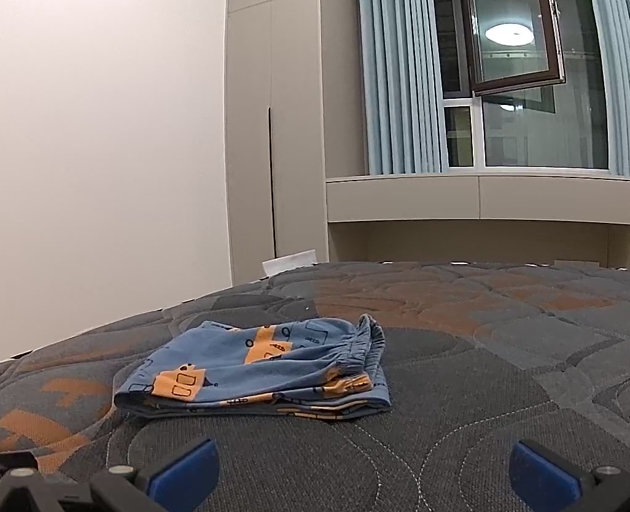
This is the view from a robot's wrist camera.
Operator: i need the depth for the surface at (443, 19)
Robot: 2.46 m
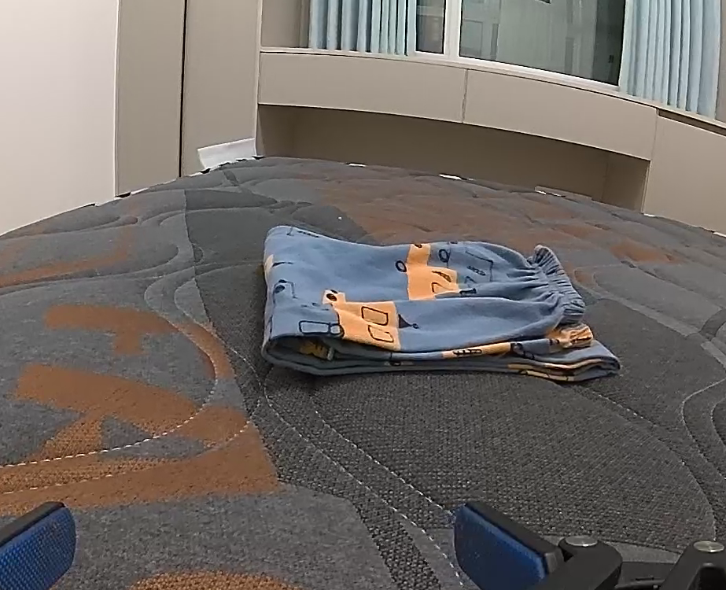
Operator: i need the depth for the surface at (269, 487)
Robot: 0.21 m
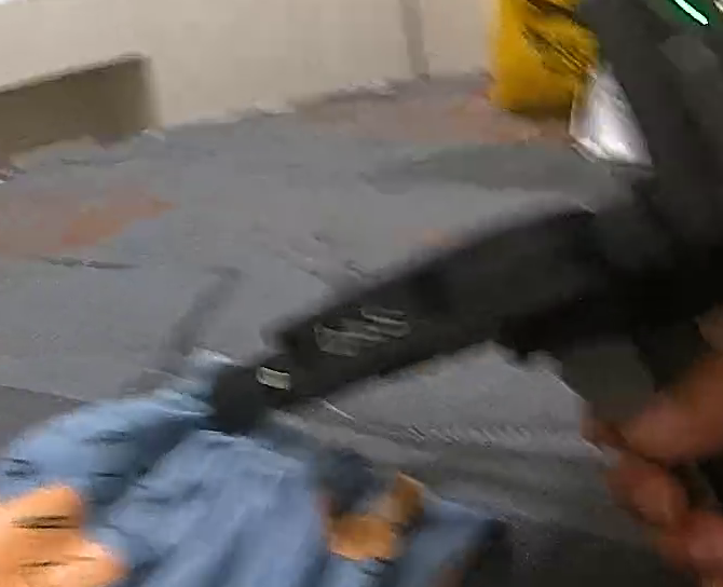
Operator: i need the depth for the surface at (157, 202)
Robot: 0.81 m
